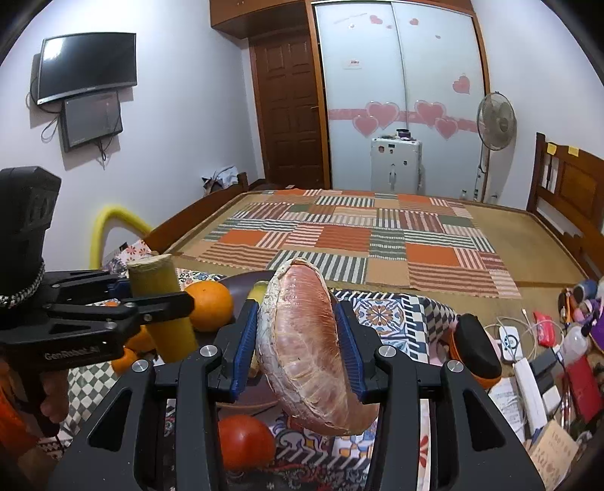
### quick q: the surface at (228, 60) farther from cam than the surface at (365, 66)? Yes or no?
Yes.

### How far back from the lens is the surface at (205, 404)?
I'd say 0.2ft.

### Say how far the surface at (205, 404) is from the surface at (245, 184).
It comes to 4.9ft.

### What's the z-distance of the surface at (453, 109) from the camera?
Roughly 4.4ft.

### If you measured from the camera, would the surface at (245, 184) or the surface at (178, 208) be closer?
the surface at (245, 184)

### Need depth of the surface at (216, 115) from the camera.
It's about 6.3ft away.

